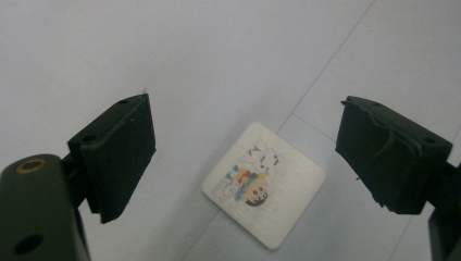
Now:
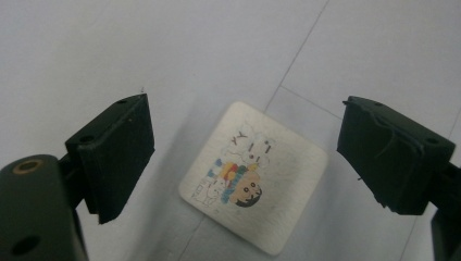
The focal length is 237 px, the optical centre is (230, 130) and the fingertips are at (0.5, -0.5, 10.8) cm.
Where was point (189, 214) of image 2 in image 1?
[207, 207]
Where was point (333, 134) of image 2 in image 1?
[332, 156]
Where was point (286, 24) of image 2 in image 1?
[301, 65]
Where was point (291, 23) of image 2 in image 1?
[306, 65]
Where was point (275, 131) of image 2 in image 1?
[284, 148]
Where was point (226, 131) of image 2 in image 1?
[244, 144]
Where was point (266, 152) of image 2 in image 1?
[274, 164]
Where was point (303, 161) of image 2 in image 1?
[305, 175]
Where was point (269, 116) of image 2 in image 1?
[280, 137]
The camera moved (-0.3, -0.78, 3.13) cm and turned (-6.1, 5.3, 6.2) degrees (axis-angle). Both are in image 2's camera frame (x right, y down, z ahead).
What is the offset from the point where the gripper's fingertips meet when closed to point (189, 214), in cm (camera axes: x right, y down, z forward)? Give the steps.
In image 1: (207, 207)
Lens distortion: small
Without the rotation = (207, 207) rotated by (6.1, -5.3, -6.2) degrees = (193, 184)
Shift in y = 184 - 214 = -30 px
Pixels from centre = 184 - 130 = 54 px
Depth = (focal length * move down - pixels from centre * move ahead) / shift = (237 * (-0.78) - 54 * 3.13) / (-30) = (-184.86 - 169.02) / (-30) = -353.88 / (-30) = 11.8 cm
Right of the camera = (x - centre x) * depth / focal length = (189 - 230) * 11.8 / 237 = -2.0 cm
Down from the camera = (y - centre y) * depth / focal length = (214 - 130) * 11.8 / 237 = 4.2 cm
Offset = (right, down, depth) - fingertips = (-2.0, 4.2, 11.8) - (0.5, -0.5, 10.8) = (-2.5, 4.7, 1.0) cm
Would closing now pinch that exact spot? no
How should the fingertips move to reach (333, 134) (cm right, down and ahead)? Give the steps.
In image 1: (332, 156)
Lens distortion: small
Without the rotation = (332, 156) rotated by (6.1, -5.3, -6.2) degrees = (307, 121)
Shift in x = 307 - 333 = -26 px
Pixels from centre = 307 - 230 = 77 px
Depth = (focal length * move right - pixels from centre * move ahead) / shift = (237 * (-0.3) - 77 * 3.13) / (-26) = (-71.1 - 241.01) / (-26) = -312.11 / (-26) = 12.0 cm
Right of the camera = (x - centre x) * depth / focal length = (333 - 230) * 12.0 / 237 = 5.2 cm
Down from the camera = (y - centre y) * depth / focal length = (134 - 130) * 12.0 / 237 = 0.2 cm
Offset = (right, down, depth) - fingertips = (5.2, 0.2, 12.0) - (0.5, -0.5, 10.8) = (4.7, 0.7, 1.2) cm
Would closing now pinch that exact spot? maybe
